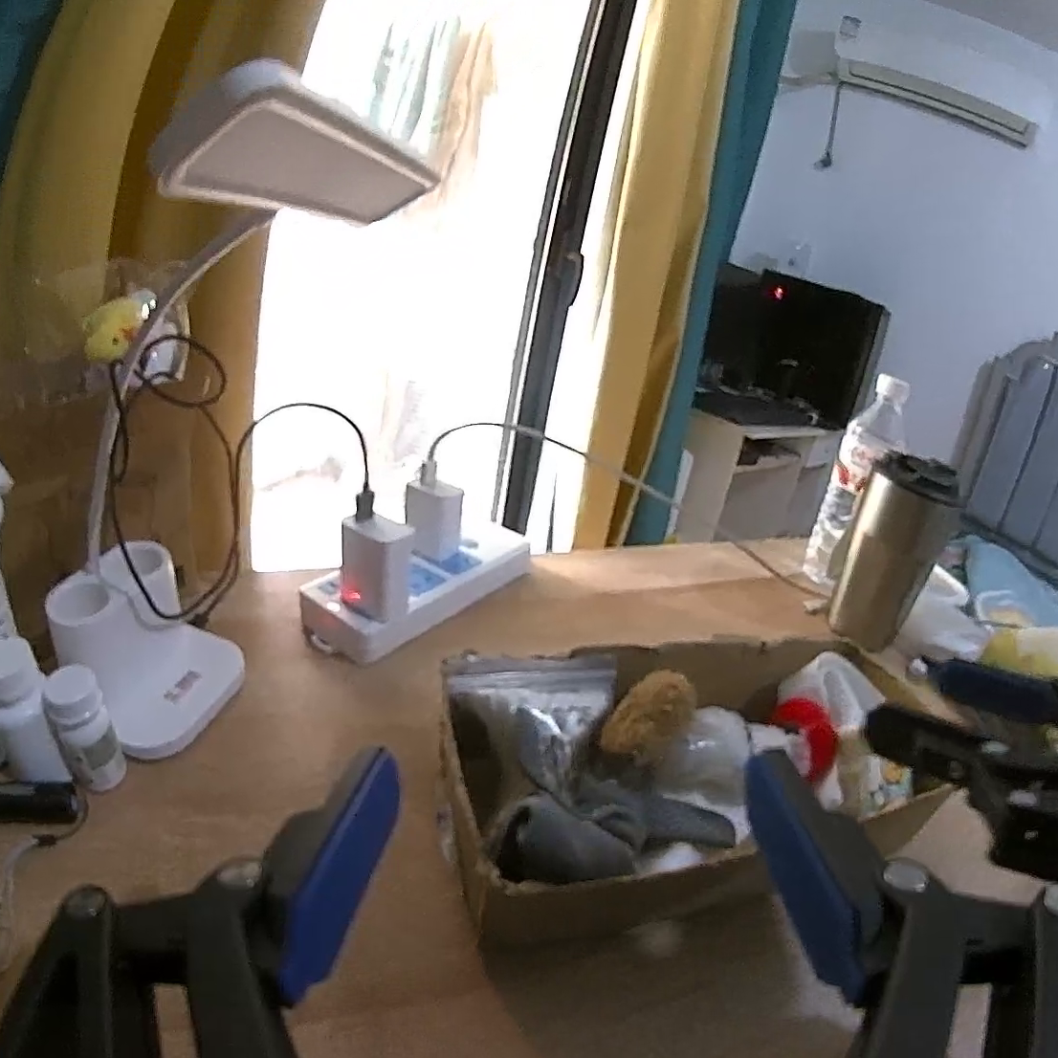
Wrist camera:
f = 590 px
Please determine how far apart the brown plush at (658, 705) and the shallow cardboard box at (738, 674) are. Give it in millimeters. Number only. 94
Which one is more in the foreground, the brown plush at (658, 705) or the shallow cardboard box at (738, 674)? brown plush
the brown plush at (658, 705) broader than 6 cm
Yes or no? No.
